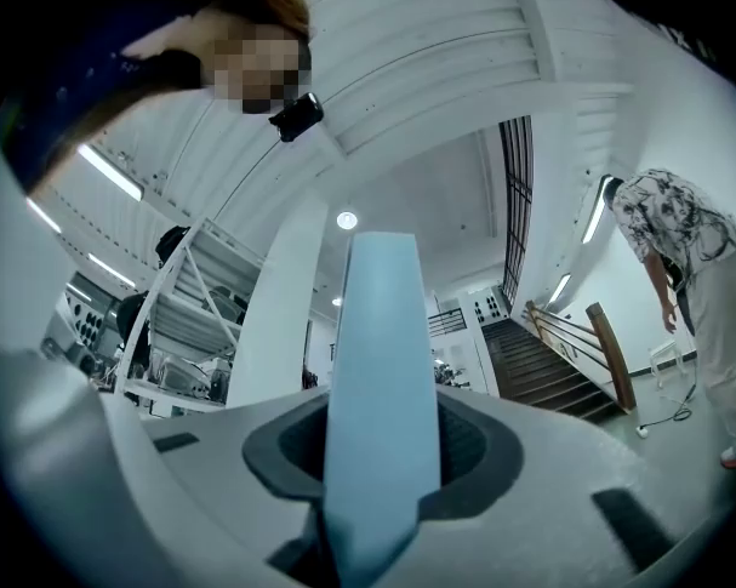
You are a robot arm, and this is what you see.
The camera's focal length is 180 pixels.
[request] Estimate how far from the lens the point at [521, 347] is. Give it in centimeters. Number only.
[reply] 302.4
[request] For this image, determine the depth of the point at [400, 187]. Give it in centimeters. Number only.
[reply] 502.4
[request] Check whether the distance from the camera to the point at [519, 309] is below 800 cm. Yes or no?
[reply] Yes
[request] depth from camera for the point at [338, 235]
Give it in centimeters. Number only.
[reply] 607.2
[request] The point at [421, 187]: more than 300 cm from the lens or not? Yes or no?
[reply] Yes
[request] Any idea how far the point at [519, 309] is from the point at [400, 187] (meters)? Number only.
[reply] 4.861
